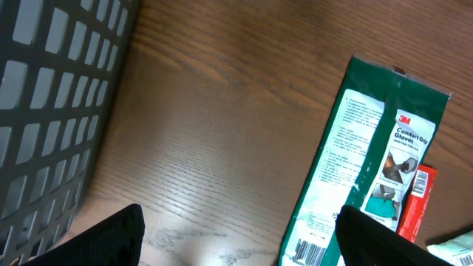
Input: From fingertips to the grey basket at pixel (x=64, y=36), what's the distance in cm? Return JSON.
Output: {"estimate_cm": 15.7}
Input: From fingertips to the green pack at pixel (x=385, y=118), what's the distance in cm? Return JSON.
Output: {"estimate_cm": 27.0}
